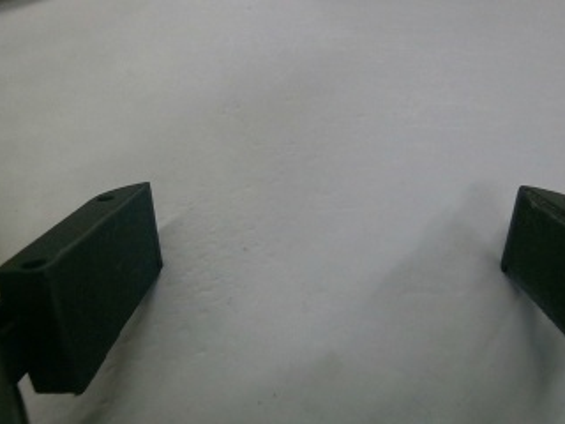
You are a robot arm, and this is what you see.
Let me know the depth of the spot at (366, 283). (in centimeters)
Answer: 9.9
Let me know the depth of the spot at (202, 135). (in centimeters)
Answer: 11.8
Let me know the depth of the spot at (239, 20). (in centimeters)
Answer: 13.8
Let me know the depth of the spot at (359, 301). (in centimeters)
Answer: 9.7
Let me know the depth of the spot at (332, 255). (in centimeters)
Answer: 10.2
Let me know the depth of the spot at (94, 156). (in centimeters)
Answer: 11.6
